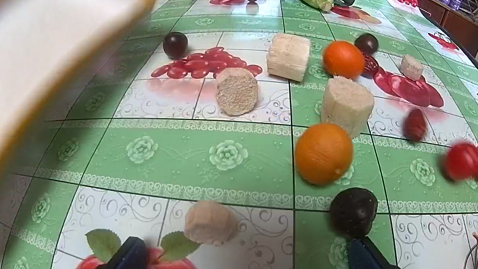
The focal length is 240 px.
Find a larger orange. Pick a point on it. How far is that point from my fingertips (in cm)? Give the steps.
Where the fingertips would meet: pixel (247, 232), depth: about 13.1 cm
Larger orange: pixel (324, 147), depth: about 11.1 cm
Ahead = object depth - fingertip depth = 11.1 - 13.1 = -2.0 cm
Right of the fingertips: about 3.7 cm
Down from the fingertips: about -4.5 cm
Distance = sqrt(ahead^2 + right^2 + down^2) = sqrt((-2.0)^2 + 3.7^2 + (-4.5)^2) = 6.2 cm
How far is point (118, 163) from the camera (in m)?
0.140
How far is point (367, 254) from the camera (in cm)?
9.1
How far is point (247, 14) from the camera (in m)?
0.271
